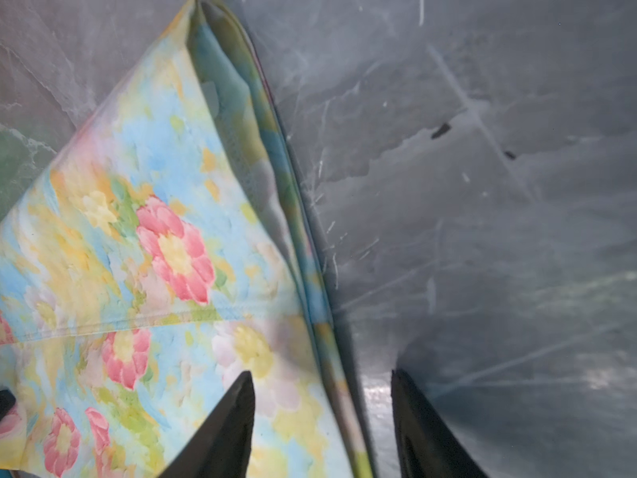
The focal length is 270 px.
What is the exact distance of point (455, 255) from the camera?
8.3 centimetres

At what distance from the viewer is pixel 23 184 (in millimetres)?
225

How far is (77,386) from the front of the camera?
0.683ft

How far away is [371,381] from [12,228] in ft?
0.913

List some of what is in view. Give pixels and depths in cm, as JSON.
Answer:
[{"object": "floral cloth", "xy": [148, 232], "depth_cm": 13.4}]

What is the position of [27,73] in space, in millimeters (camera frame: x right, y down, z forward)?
(-214, -114, 199)

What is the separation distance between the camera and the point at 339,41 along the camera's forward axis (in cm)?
9.0

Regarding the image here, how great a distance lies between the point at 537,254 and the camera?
7.4 centimetres

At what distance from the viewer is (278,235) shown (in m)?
0.105

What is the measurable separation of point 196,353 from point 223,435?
0.077 metres

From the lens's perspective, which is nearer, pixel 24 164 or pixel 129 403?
pixel 129 403

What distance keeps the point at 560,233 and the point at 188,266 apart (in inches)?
5.48

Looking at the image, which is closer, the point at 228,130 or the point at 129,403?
the point at 228,130

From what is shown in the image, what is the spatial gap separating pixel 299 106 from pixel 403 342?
8.9 cm

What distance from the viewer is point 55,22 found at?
0.171m

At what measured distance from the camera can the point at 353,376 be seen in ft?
0.350

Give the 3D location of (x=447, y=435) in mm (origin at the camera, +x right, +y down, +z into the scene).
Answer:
(32, 45, 66)

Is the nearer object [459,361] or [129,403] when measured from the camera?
[459,361]
